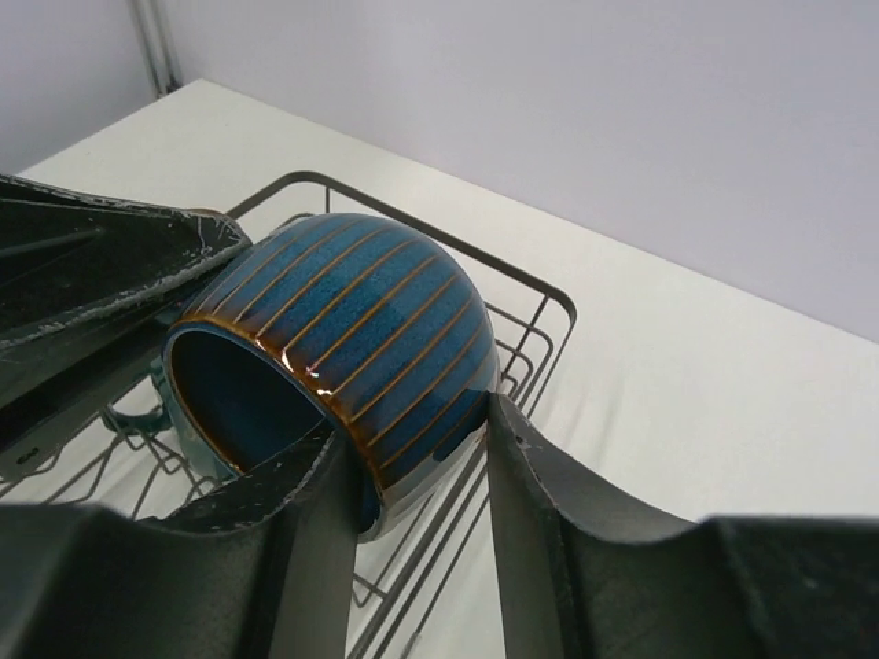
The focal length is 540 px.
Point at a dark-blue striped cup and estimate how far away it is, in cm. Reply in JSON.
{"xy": [346, 321], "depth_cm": 11.8}
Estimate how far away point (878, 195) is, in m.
0.467
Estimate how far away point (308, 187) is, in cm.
59.2
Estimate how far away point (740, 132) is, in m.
0.479
